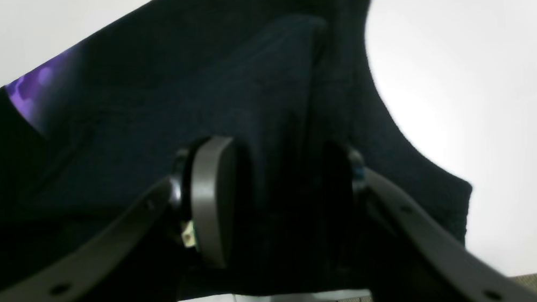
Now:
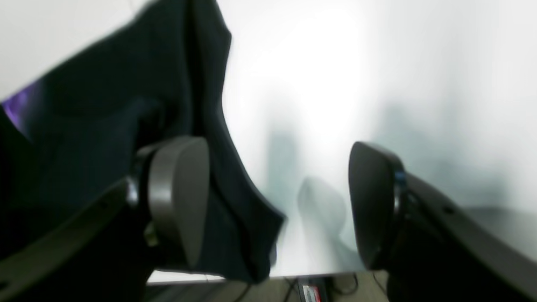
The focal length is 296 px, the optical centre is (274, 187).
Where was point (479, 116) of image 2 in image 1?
out of view
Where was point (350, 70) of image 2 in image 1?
[434, 43]
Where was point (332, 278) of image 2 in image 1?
out of view
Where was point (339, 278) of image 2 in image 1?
out of view
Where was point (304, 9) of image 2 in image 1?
out of view
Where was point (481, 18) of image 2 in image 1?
out of view
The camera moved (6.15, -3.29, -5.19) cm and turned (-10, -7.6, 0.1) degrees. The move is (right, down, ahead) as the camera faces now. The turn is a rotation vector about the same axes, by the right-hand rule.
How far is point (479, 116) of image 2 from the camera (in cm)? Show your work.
In image 1: out of view, so can't triangulate
Estimated depth: about 17.0 cm
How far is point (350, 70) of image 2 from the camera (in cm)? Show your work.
In image 1: (434, 43)
Lens distortion: small
With the camera's turn undone = (434, 43) rotated by (10, 7.6, -0.1) degrees = (512, -46)
Parallax in x = 512 - 350 = 162 px
Pixels from centre = 512 - 274 = 238 px
Depth = (focal length * move right - pixels from centre * move ahead) / parallax = (296 * 6.15 - 238 * (-5.19)) / 162 = (1820.4 - (-1235.22)) / 162 = 3055.62 / 162 = 18.9 cm
